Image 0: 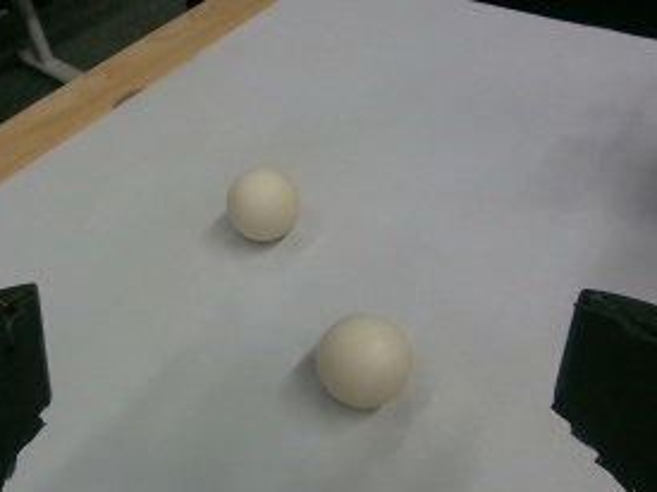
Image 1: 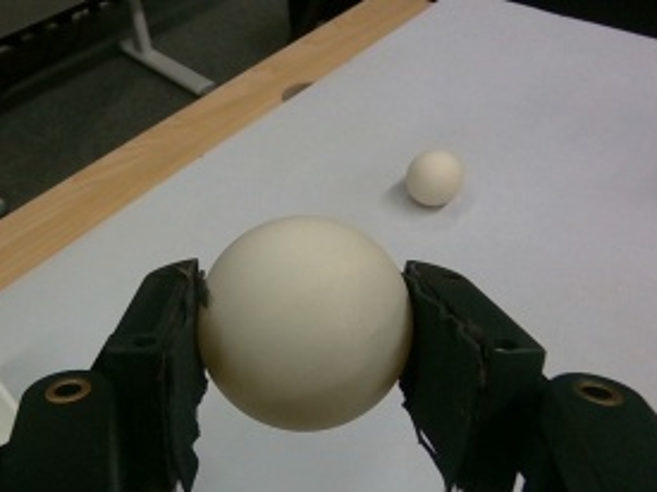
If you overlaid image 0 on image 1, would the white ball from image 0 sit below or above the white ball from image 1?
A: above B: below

B

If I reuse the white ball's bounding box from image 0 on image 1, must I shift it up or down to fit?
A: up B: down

A

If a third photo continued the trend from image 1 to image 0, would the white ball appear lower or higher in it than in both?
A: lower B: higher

A

